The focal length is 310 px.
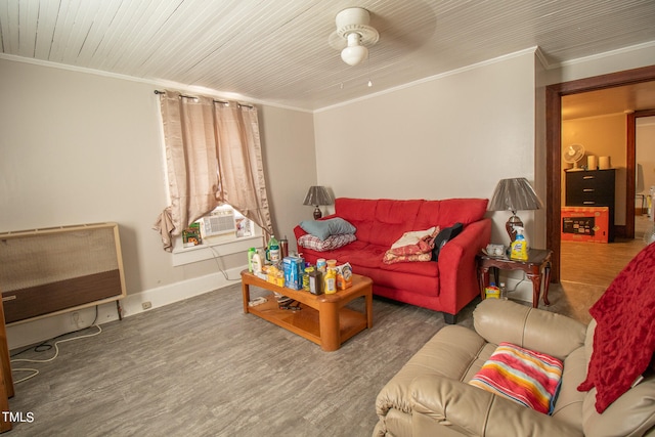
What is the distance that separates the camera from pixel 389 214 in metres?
3.72

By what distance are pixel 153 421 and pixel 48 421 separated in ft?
1.98

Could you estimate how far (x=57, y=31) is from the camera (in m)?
2.16

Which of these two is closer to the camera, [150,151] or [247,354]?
[247,354]

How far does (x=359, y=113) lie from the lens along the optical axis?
13.8 ft

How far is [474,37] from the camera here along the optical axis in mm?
2523

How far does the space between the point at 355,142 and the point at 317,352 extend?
2.92 m

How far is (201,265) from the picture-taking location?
362 centimetres

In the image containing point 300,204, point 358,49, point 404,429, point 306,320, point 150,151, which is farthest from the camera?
point 300,204

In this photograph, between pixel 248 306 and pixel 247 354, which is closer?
pixel 247 354

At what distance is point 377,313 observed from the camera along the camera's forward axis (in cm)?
288

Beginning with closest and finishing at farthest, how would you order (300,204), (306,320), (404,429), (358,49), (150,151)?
(404,429) < (358,49) < (306,320) < (150,151) < (300,204)

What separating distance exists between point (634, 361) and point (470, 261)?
1.97 meters

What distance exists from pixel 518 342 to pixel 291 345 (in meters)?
1.55

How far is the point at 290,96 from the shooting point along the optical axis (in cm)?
399

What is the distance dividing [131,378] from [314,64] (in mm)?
2948

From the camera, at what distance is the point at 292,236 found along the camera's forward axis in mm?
4555

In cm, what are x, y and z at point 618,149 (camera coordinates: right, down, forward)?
(526, -124, 558)

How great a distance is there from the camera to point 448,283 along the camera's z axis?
8.18ft

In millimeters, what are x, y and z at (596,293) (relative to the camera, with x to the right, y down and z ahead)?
(2727, 758, 3139)

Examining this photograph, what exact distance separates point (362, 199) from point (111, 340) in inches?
123

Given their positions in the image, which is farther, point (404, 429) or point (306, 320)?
point (306, 320)

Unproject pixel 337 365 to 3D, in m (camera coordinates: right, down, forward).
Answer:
(0.07, 1.00, 2.09)
